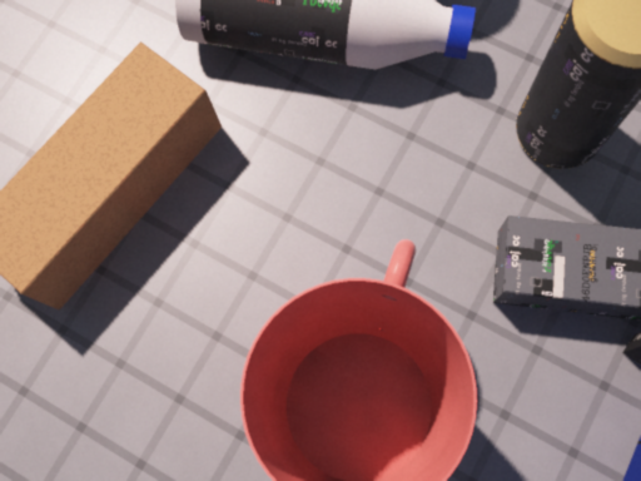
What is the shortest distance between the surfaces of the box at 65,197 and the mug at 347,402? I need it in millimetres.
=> 129
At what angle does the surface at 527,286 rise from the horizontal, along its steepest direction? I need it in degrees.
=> 1
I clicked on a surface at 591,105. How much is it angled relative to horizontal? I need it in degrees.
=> 90
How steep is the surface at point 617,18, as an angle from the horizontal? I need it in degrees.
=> 0
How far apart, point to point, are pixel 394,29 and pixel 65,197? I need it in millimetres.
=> 208
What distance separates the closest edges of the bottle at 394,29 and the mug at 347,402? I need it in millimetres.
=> 125
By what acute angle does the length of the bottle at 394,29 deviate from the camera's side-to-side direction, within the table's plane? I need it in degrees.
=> 11
